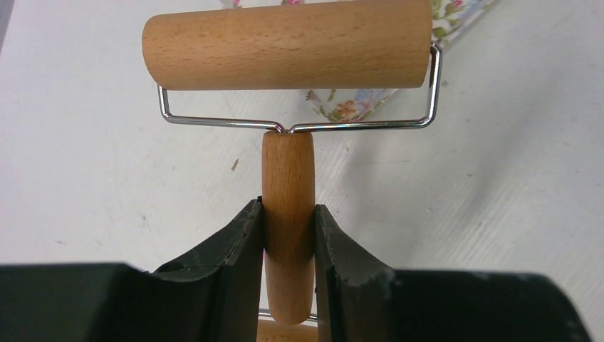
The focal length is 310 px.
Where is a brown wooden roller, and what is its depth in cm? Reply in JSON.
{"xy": [351, 44], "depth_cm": 10.0}
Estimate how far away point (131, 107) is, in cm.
32.0
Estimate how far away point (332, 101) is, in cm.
25.2
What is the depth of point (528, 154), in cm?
21.1
